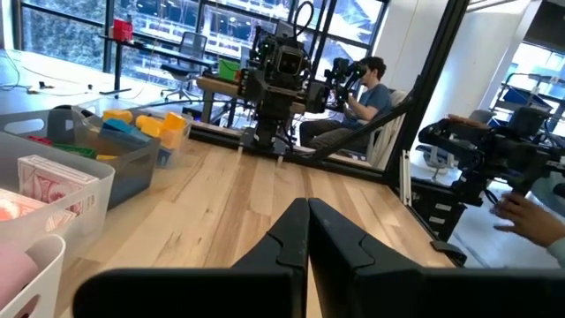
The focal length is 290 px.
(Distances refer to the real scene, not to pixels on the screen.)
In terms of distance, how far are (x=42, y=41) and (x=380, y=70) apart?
486.2 cm

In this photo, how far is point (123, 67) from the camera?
13.622ft

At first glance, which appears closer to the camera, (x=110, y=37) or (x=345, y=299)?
(x=345, y=299)

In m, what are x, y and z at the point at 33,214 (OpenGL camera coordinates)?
(-0.208, -0.044, -0.235)

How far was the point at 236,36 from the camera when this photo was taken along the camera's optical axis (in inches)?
156.50

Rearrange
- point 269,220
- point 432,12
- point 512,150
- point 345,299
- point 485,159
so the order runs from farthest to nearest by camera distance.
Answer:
point 432,12, point 485,159, point 512,150, point 269,220, point 345,299

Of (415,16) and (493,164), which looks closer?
(493,164)

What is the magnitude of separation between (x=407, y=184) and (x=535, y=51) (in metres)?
4.363

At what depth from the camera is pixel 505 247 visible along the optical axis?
2632 mm

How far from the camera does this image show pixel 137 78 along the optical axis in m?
4.185

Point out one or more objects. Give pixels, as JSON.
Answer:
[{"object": "person", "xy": [371, 92]}]

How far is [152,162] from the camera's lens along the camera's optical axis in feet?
1.517

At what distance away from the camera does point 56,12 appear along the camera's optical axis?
406.4cm

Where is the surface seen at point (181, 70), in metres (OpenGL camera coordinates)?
(-1.473, 1.311, -4.075)

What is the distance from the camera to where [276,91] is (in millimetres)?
580

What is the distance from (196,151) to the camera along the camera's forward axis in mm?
684

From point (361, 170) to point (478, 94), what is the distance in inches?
141.21

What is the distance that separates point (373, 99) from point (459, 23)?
5.535ft
